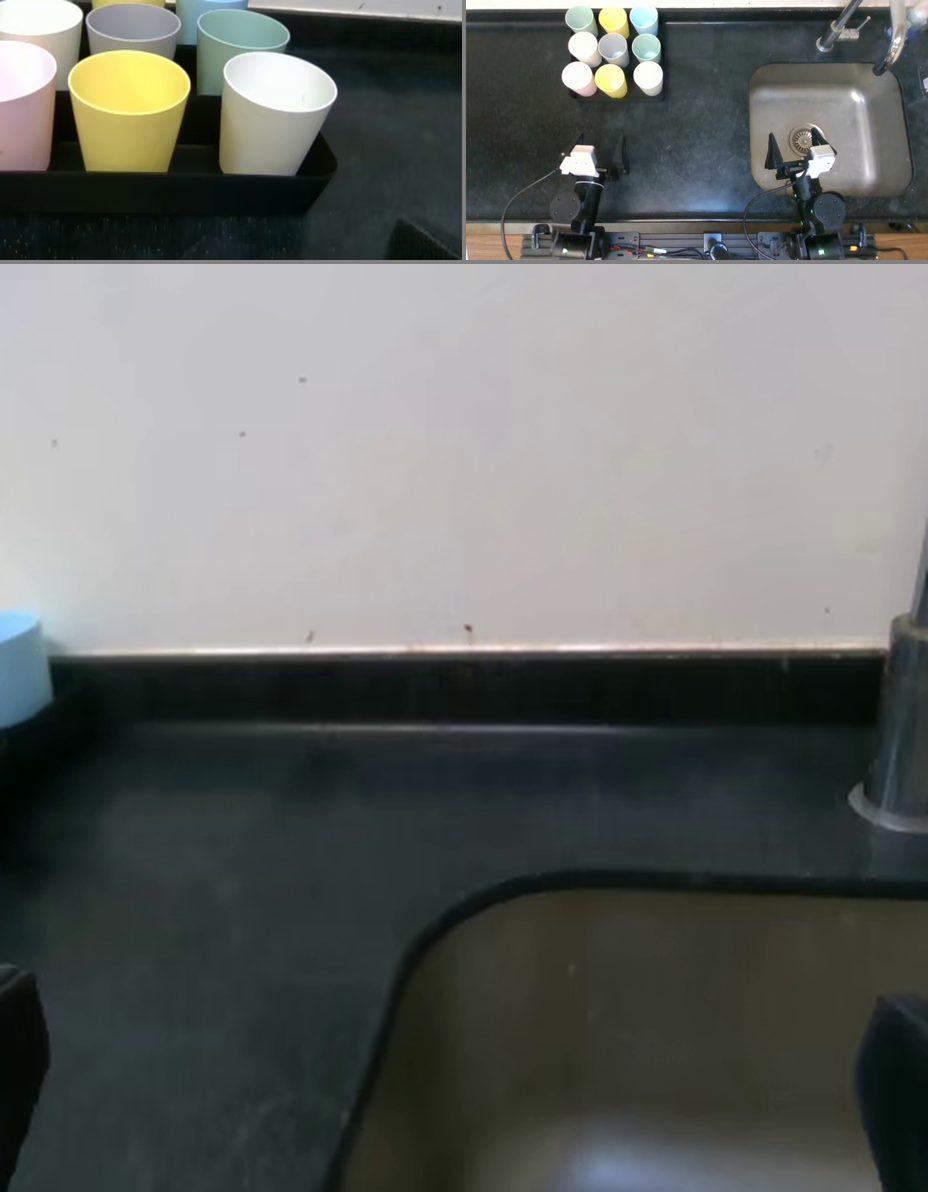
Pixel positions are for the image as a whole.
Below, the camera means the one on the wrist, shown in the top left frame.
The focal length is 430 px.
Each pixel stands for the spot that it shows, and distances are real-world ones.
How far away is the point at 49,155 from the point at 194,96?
0.116 meters

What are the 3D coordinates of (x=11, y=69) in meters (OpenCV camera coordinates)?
(-0.145, -0.040, 0.260)

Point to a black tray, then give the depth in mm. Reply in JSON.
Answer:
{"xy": [133, 190], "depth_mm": 261}

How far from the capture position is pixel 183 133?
13.36 inches

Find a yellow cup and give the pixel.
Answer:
[129,108]

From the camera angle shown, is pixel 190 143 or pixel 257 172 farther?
pixel 190 143

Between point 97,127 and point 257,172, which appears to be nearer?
point 97,127

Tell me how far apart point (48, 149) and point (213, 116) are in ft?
0.417

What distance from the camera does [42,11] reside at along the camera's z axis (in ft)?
1.065

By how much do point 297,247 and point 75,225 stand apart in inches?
5.61

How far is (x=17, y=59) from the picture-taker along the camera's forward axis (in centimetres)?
26.0

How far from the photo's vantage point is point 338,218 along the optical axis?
1.032 feet

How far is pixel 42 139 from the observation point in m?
0.257

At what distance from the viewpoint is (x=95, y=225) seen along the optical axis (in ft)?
0.879

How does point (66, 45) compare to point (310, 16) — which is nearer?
point (66, 45)

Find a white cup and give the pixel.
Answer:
[278, 109]

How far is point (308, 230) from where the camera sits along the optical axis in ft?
0.983

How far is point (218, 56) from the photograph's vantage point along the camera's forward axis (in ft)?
1.056

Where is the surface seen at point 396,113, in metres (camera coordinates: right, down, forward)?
(0.159, -0.017, 0.446)

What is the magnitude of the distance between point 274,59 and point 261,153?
7.0cm
